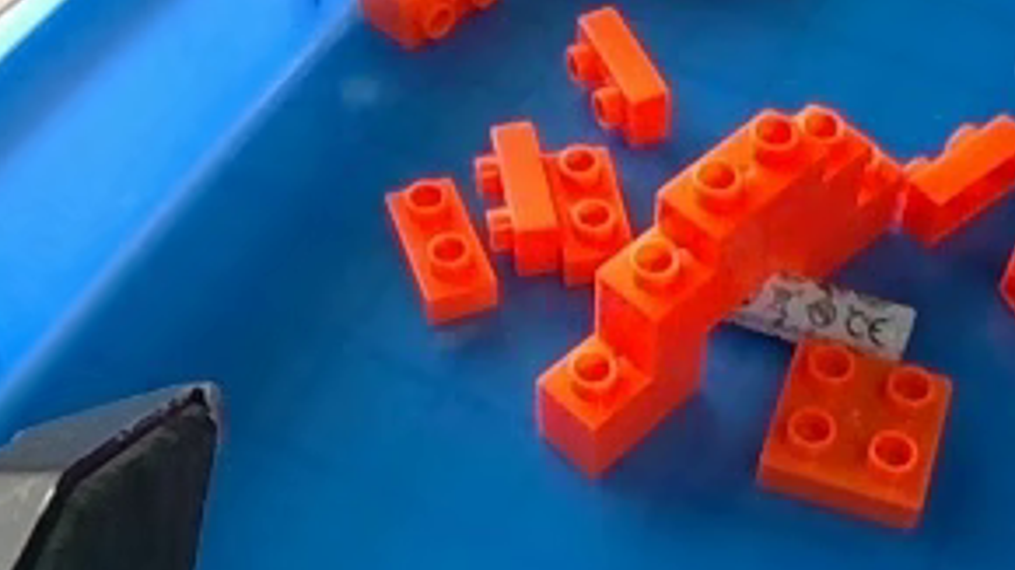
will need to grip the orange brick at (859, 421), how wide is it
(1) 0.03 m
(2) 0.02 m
1
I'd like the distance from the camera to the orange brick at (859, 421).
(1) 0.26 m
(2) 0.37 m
1
